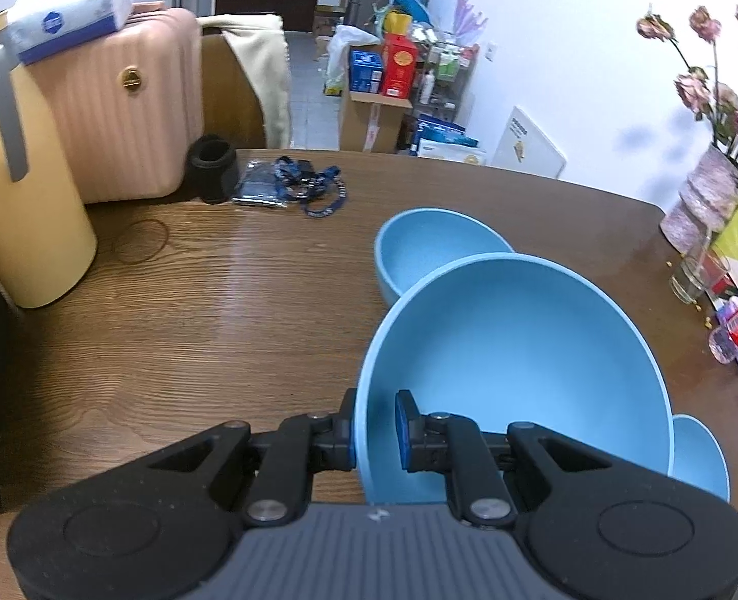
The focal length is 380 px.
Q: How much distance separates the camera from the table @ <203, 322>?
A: 336 millimetres
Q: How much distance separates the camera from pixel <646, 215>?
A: 654 millimetres
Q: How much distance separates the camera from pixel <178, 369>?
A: 302 millimetres
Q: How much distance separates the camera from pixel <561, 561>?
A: 40 millimetres
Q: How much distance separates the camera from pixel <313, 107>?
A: 2272 millimetres
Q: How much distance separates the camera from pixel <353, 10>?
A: 2174 millimetres
